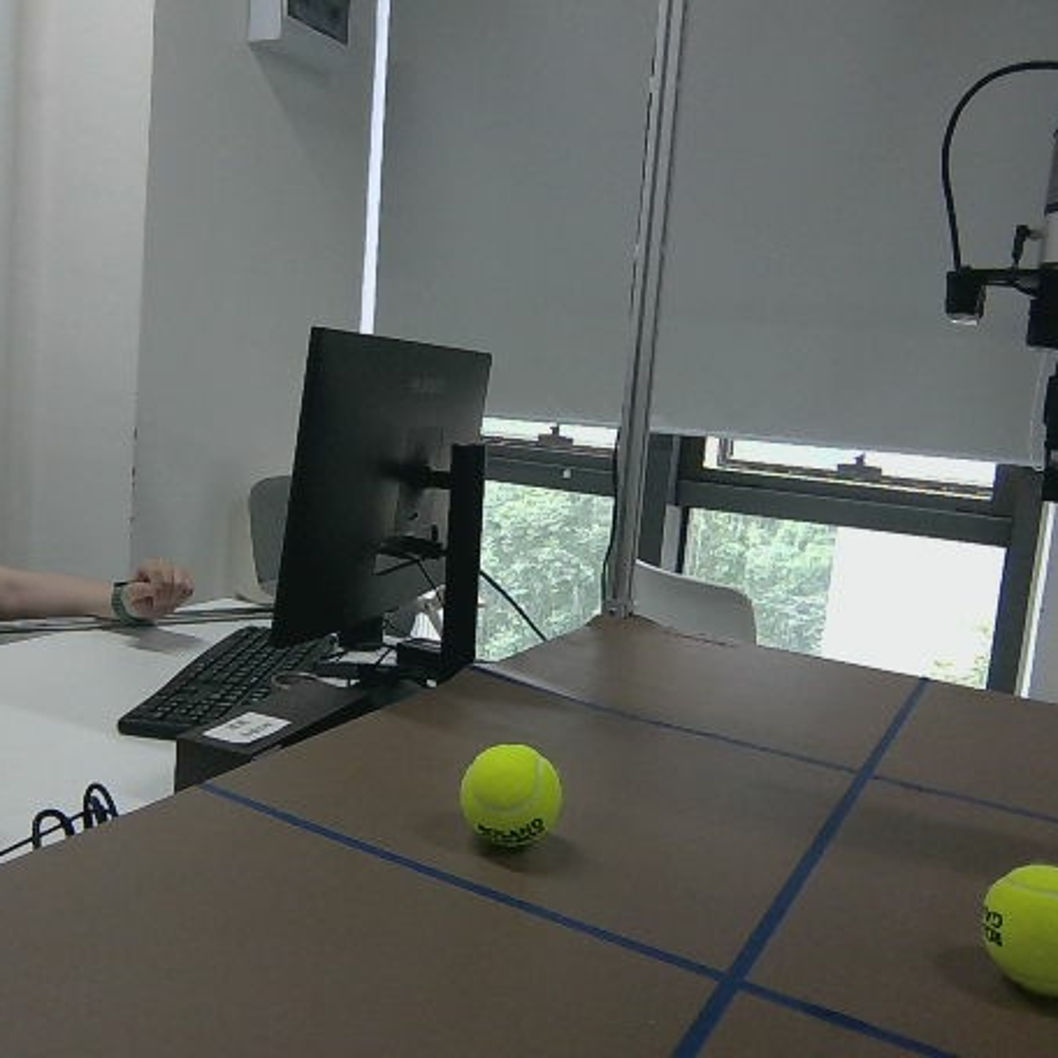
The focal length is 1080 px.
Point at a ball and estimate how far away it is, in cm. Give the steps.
Pixel: (1047, 919)
Endpoints: (1051, 866), (1051, 994)
Size in pixels = 994 - 866 = 128 px
True size ~ 6.8 cm
Distance from the camera = focal length * true size / size in pixels = 1080 * 6.8 / 128 = 57.4 cm
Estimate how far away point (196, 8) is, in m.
2.279
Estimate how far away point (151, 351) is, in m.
2.298
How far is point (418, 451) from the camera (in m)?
1.271
